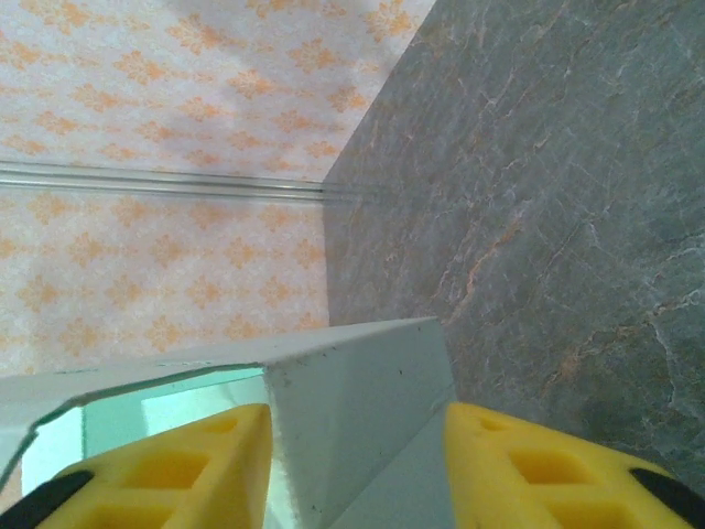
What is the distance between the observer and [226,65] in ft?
1.617

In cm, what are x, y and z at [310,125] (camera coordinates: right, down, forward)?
(-6.8, -19.8, 62.8)

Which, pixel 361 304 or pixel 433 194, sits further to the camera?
pixel 361 304

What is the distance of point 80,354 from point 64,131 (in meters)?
0.338

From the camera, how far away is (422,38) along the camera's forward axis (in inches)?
17.30

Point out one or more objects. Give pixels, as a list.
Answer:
- box (353, 386)

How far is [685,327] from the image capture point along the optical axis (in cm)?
19.4

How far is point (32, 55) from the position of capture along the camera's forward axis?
458mm

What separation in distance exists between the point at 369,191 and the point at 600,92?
14.48 inches

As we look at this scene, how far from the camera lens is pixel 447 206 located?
0.392 m

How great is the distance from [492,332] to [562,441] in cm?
26.7

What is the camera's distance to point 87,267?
0.701 meters

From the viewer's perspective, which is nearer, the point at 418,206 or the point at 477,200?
the point at 477,200

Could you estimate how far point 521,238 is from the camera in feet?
0.978

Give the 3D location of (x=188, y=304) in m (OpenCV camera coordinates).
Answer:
(-0.288, 0.075, 0.737)

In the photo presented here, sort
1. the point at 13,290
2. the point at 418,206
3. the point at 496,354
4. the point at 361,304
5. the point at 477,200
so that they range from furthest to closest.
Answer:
1. the point at 13,290
2. the point at 361,304
3. the point at 418,206
4. the point at 477,200
5. the point at 496,354

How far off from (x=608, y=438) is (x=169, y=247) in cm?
70.4

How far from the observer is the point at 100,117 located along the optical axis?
57.6 cm
